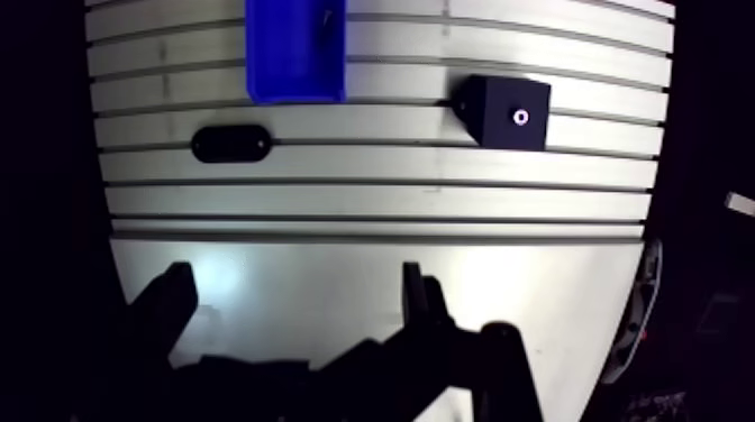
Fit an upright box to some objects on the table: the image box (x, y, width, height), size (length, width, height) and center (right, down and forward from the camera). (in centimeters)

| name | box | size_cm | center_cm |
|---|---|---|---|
| black oval plastic part | [191, 125, 81, 38] | [9.9, 4.1, 2.2] | [-17.8, -8.4, 49.9] |

